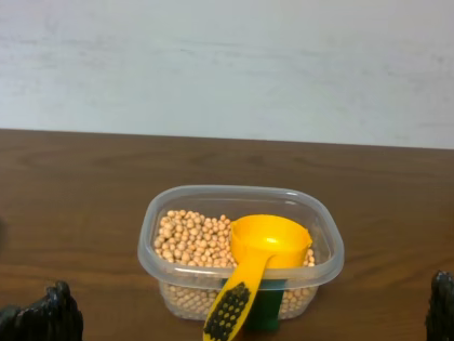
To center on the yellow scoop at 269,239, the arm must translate right.
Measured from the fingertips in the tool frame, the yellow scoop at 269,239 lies 1.9 cm to the right, 9.1 cm down and 18.6 cm forward.
